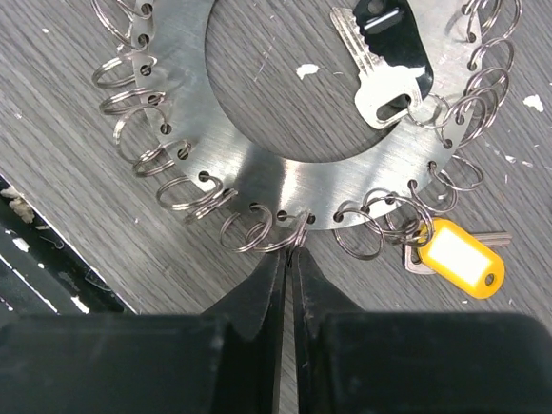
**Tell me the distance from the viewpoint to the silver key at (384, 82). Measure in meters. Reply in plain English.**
The depth of the silver key at (384, 82) is 0.152 m.

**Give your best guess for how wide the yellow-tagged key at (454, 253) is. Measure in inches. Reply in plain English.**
The real-world width of the yellow-tagged key at (454, 253) is close to 0.9 in.

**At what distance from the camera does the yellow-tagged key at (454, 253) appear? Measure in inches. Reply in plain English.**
In camera coordinates, the yellow-tagged key at (454, 253) has a depth of 6.3 in.

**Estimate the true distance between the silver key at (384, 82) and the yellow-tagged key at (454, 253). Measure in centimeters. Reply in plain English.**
A straight line from the silver key at (384, 82) to the yellow-tagged key at (454, 253) would be 7.8 cm long.

